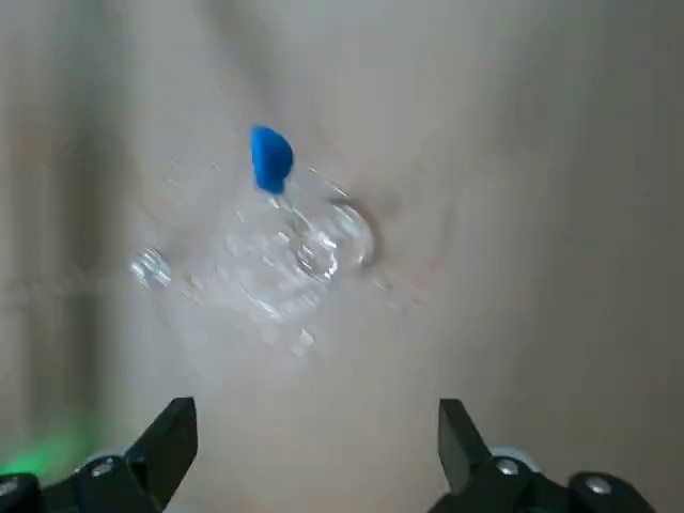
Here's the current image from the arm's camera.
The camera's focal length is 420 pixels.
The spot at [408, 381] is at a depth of 44.3 cm.
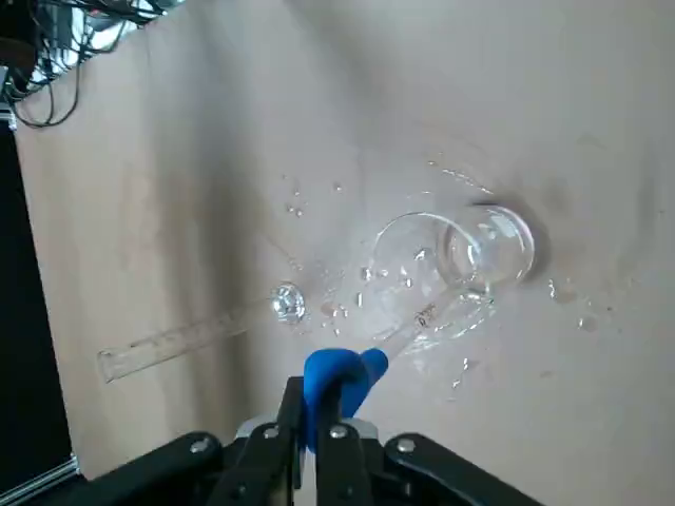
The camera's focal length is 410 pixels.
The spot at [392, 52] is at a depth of 39.9 cm.
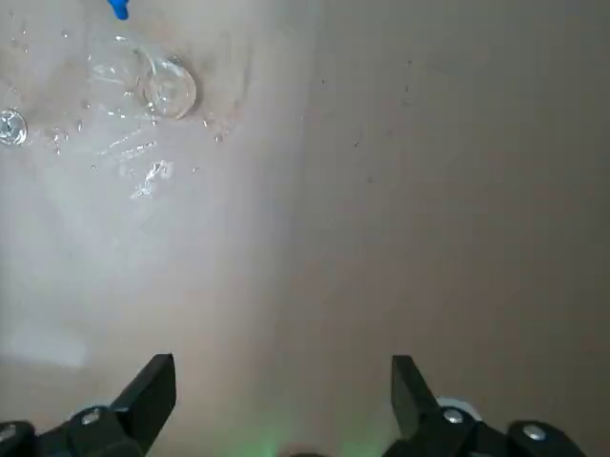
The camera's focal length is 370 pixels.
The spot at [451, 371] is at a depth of 59.1 cm.
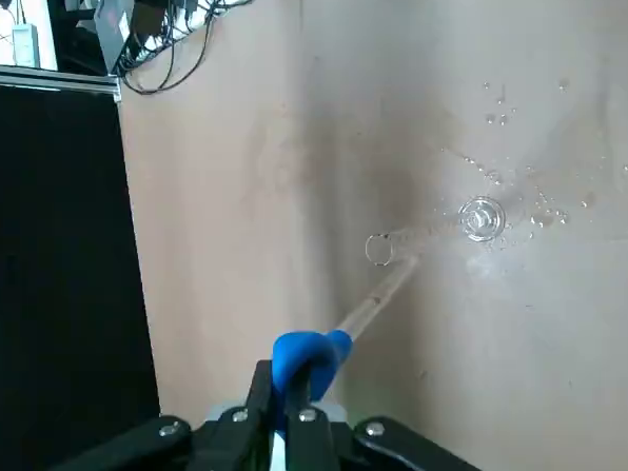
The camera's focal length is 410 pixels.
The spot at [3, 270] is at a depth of 109.4 cm.
